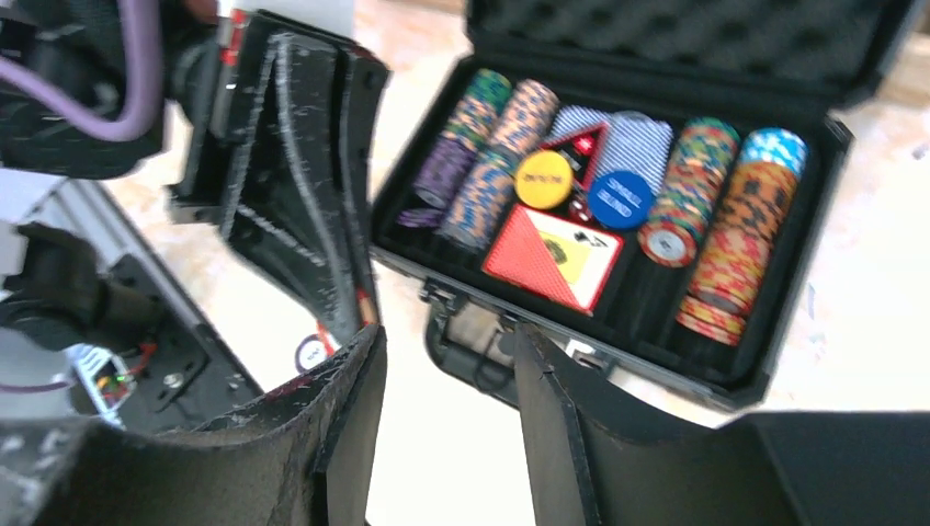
Say whether the case at (x=753, y=63) is left of the gripper.
No.
Determine whether the yellow button at (x=544, y=172) is positioned to the right of the gripper in the frame.
Yes.
need to line the fingers up with the blue button at (x=621, y=197), which way, left or right?
Right.
What is the depth value of the blue button at (x=621, y=197) in centimeters? Say it as you would aloud.
Thirty-seven centimetres.
Depth estimate for the yellow button at (x=544, y=172), please. Give it in centimeters. Say it as you would aloud.
Thirty-nine centimetres.
How far past the fingertips, in the pointing direction, is the case at (x=753, y=63) in centimeters? Say it as you would aloud.
Twenty-six centimetres.
